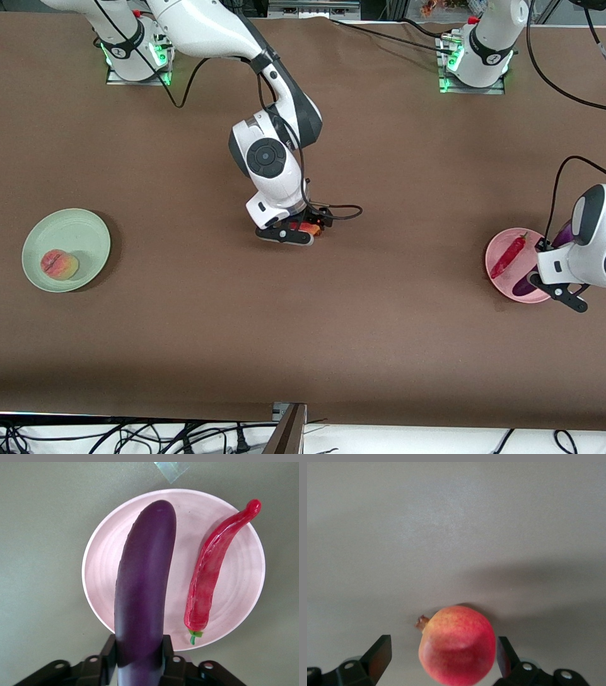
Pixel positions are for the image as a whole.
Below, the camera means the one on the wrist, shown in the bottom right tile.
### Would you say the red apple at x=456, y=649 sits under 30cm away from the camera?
yes

